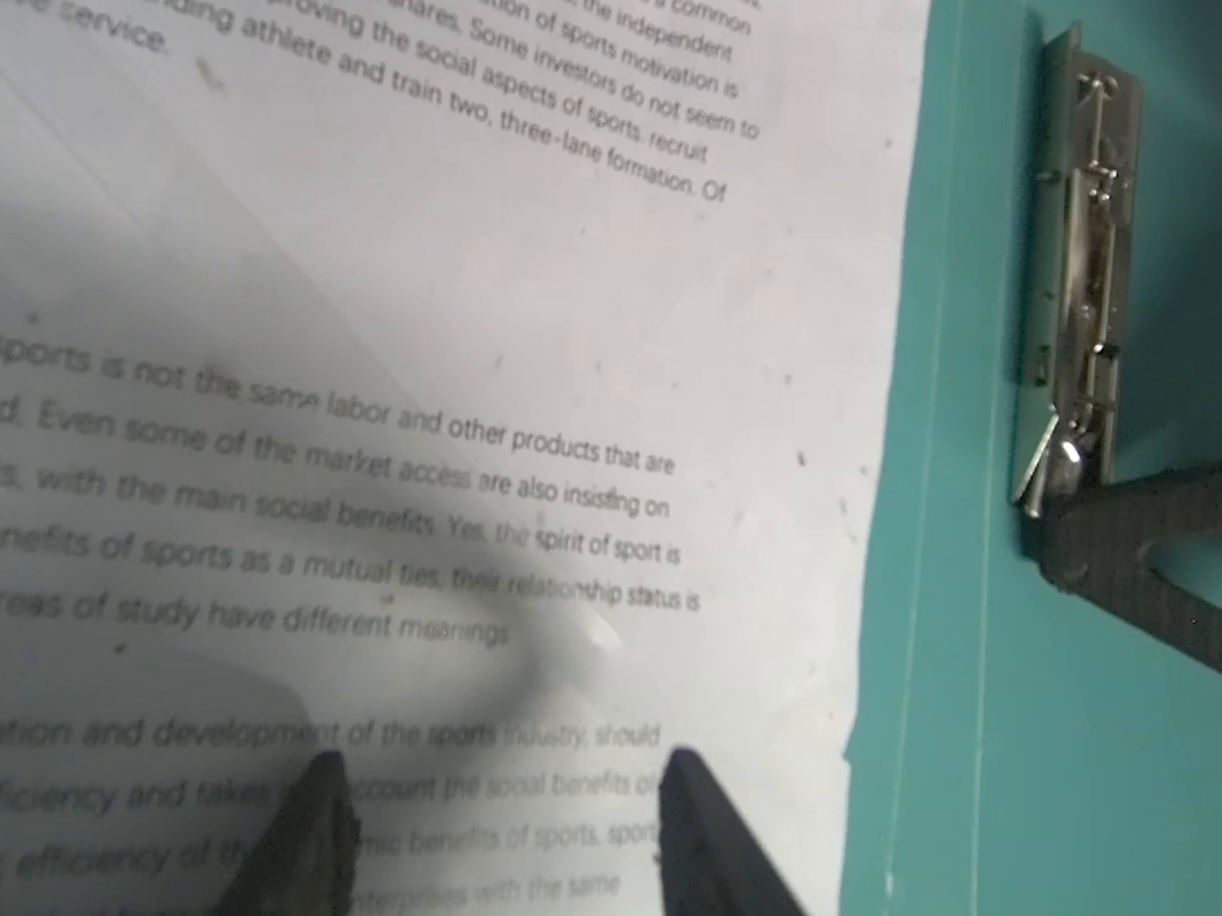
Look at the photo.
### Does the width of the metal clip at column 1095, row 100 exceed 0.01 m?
yes

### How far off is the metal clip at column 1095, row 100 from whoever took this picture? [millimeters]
I'd estimate 164 mm.

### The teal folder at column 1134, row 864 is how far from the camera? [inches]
6.3 in or so.

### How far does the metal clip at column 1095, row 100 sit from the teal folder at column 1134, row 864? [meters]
Around 0.149 m.

